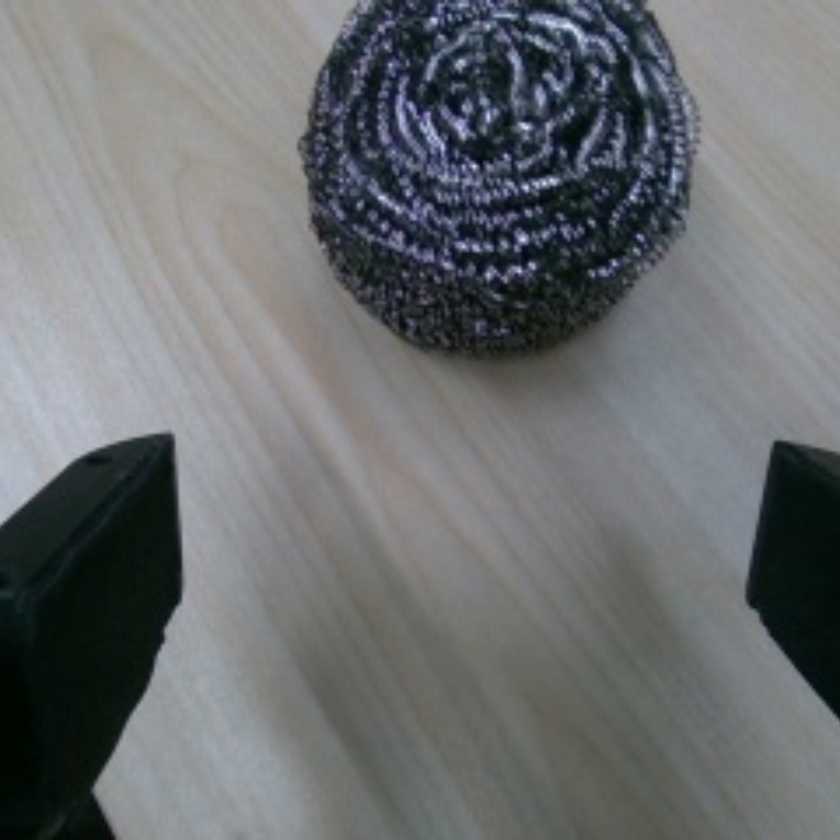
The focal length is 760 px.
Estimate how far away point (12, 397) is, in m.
0.140
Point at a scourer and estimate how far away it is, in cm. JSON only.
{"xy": [498, 166], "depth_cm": 10.3}
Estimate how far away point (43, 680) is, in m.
0.064
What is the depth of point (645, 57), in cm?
10.6
